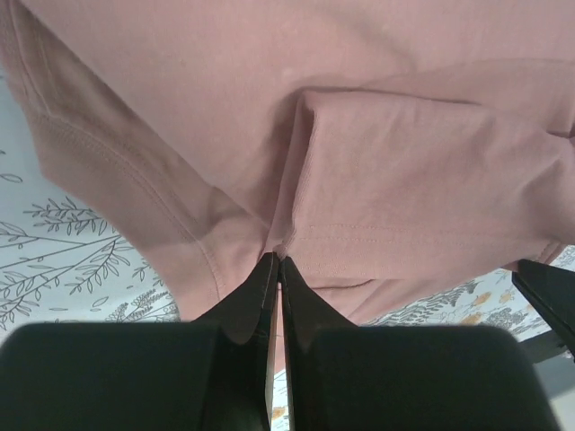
i need the depth for the spot at pixel (x=138, y=145)
=> Roughly 125 millimetres.
I'd like the distance from the camera to the spot at pixel (x=569, y=212).
=> About 175 millimetres.
What is the true 3D distance from the spot at pixel (x=93, y=174) to the spot at pixel (x=569, y=212)?
=> Close to 217 millimetres.
distance from camera to the spot at pixel (x=97, y=24)?
=> Depth: 89 millimetres.
What's the z-distance of the spot at pixel (x=111, y=194) from the camera?
=> Approximately 129 millimetres.
How far into the scene is the spot at pixel (x=456, y=40), counting from the camera?
=> 136 millimetres or so.
